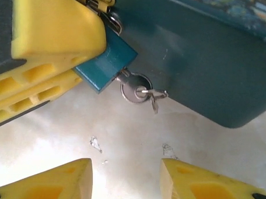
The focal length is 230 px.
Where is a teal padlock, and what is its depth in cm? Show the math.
Location: (109, 64)
Edges: (85, 79), (123, 40)
Apparent span = √((123 - 85)² + (79 - 40)²) = 54 px
True span ≈ 2.3 cm
Depth = focal length × true span / apparent span = 230 × 2.3 / 54 = 9.8 cm
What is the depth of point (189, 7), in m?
0.067
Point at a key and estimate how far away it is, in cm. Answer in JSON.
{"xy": [135, 88], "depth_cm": 9.4}
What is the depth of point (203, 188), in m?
0.072
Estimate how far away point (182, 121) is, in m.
0.157
